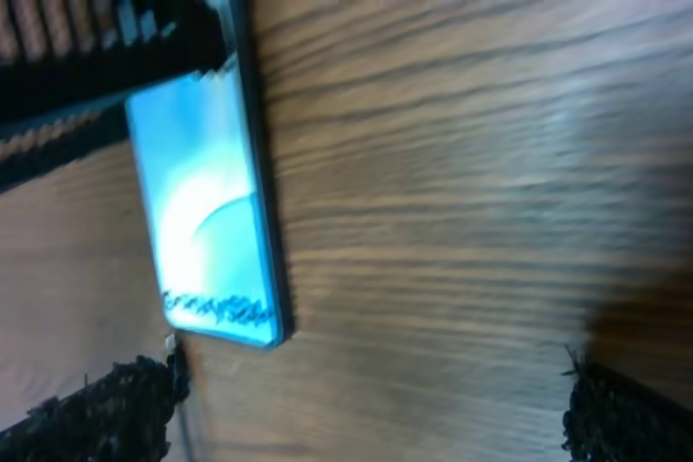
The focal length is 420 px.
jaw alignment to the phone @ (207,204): Left by 6 cm, up by 1 cm.
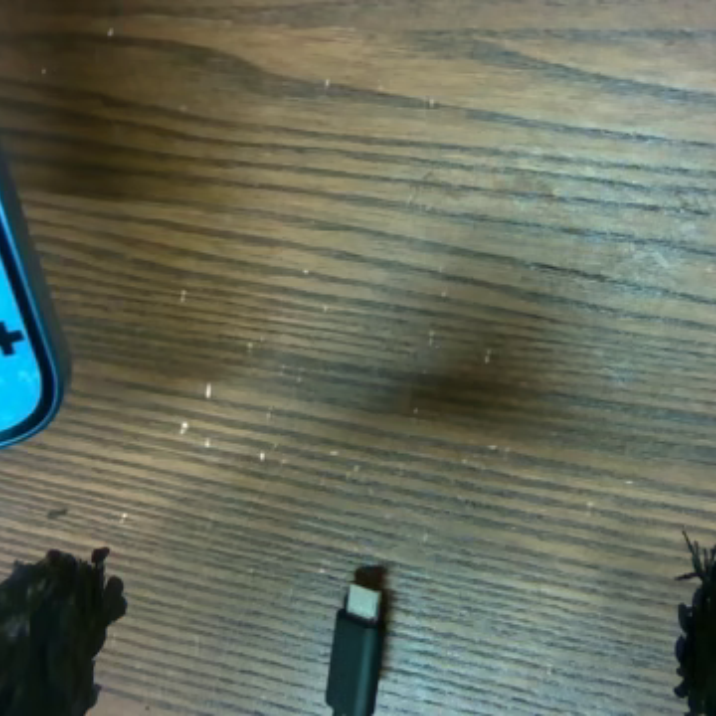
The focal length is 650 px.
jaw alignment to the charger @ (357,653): Left by 1 cm, down by 5 cm.
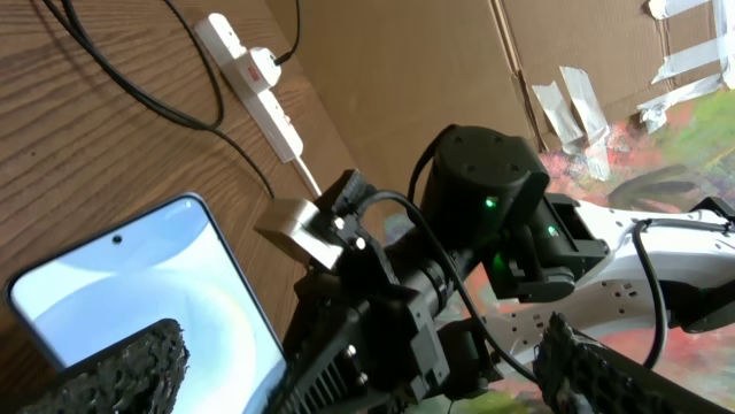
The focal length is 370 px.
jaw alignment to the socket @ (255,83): Left by 14 cm, up by 1 cm.
